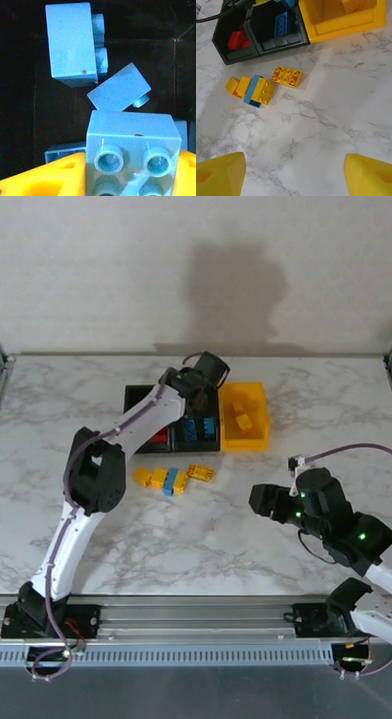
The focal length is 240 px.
greater camera distance (the blue brick at (133, 136), the surface at (105, 108)):
The surface at (105, 108)
farther from viewpoint the surface at (53, 69) vs the surface at (37, 99):
The surface at (37, 99)
shallower of the surface at (170, 8) and the surface at (108, 33):
The surface at (170, 8)
